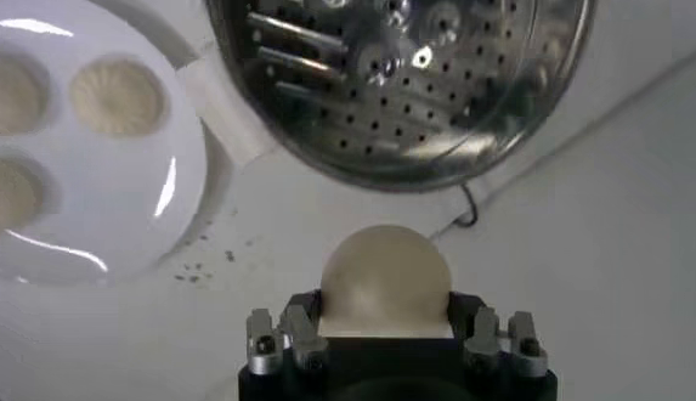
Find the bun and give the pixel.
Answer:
[385, 278]

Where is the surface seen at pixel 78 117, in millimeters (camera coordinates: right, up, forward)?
(-301, 93, 455)

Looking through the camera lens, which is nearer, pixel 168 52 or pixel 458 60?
pixel 458 60

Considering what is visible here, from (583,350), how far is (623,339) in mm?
86

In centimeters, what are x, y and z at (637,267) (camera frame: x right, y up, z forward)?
(50.0, -11.6, 65.9)

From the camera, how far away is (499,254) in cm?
61.1

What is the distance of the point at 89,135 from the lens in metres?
0.463

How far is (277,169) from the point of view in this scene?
0.515 m

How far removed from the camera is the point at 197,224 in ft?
1.706

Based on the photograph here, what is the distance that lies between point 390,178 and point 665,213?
0.572m

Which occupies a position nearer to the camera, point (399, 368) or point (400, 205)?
point (399, 368)

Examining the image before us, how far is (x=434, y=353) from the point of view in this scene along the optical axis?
6.15 inches

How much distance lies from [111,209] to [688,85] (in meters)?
0.841

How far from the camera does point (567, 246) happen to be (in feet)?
2.024

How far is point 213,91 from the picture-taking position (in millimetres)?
343

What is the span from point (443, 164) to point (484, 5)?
0.477 ft

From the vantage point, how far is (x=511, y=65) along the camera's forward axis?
1.201 ft

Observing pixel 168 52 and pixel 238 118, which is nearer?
pixel 238 118
